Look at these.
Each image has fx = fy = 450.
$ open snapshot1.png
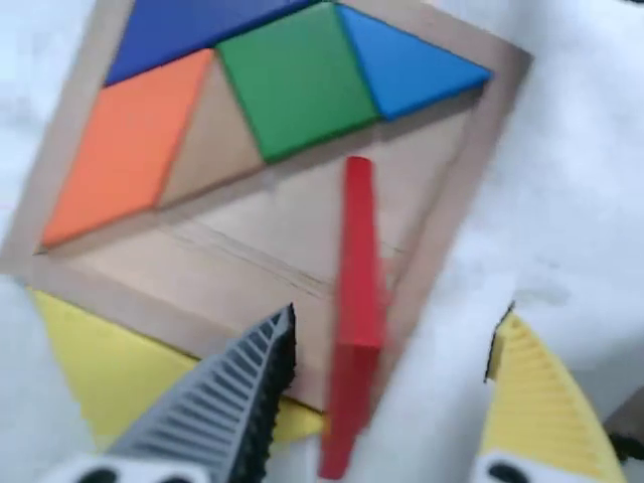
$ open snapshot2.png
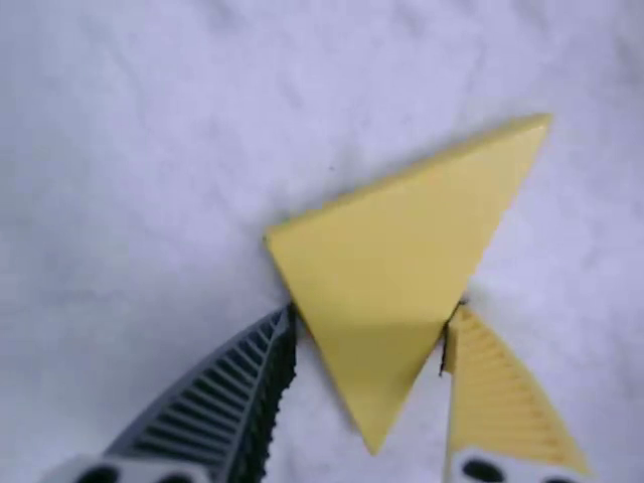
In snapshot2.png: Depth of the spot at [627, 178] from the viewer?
Seen from the camera, the spot at [627, 178] lies at a depth of 106 millimetres.
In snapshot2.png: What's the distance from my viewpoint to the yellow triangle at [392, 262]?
The yellow triangle at [392, 262] has a depth from the camera of 106 millimetres.
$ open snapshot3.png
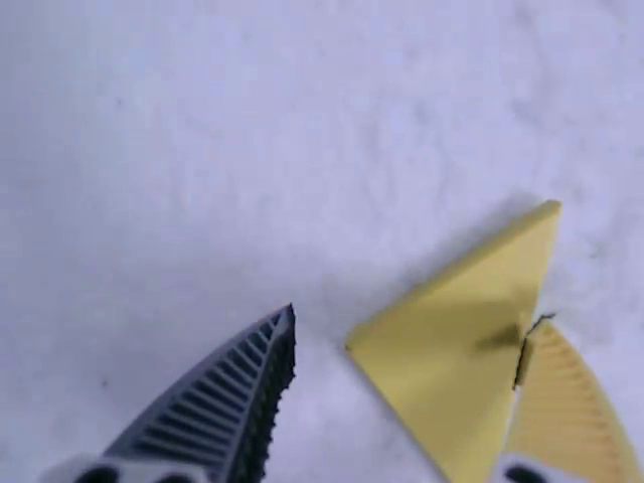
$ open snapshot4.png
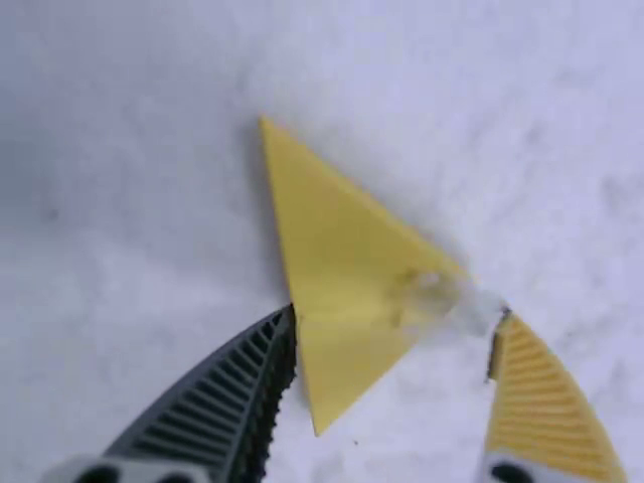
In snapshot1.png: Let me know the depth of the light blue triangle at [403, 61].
The light blue triangle at [403, 61] lies at roughly 136 millimetres from the camera.
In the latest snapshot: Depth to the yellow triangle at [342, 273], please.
The yellow triangle at [342, 273] has a depth from the camera of 121 millimetres.
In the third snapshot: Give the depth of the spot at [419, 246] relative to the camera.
The camera sees the spot at [419, 246] at a depth of 128 millimetres.
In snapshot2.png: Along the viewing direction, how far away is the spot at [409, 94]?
From the lens, the spot at [409, 94] is about 102 millimetres away.
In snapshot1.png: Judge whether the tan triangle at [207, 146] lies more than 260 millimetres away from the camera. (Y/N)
N.
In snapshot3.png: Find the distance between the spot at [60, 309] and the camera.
The depth of the spot at [60, 309] is 138 millimetres.
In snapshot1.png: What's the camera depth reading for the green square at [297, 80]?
The distance from the camera to the green square at [297, 80] comes out to 134 millimetres.
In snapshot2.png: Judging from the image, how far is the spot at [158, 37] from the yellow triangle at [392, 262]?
distance from the spot at [158, 37] to the yellow triangle at [392, 262] is roughly 72 millimetres
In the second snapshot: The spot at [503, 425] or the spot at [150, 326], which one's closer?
Between the spot at [150, 326] and the spot at [503, 425], the one closer to the camera is the spot at [503, 425].
